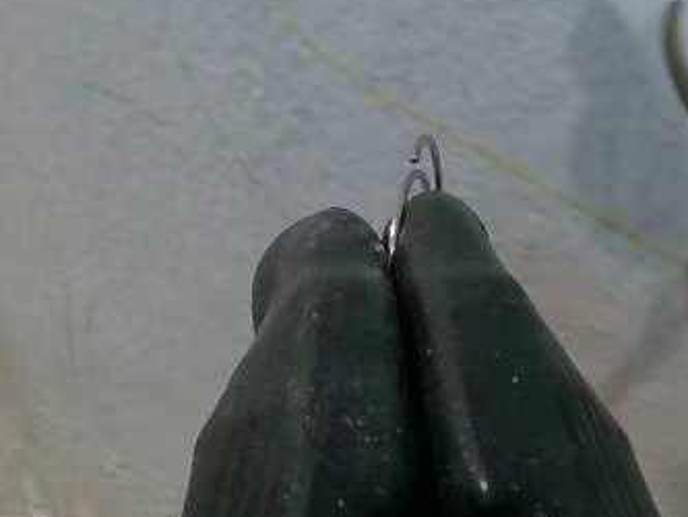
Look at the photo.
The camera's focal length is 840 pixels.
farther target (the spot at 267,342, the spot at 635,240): The spot at 635,240
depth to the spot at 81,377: 255 mm
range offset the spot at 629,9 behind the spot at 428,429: 49 mm
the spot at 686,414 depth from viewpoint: 132 mm
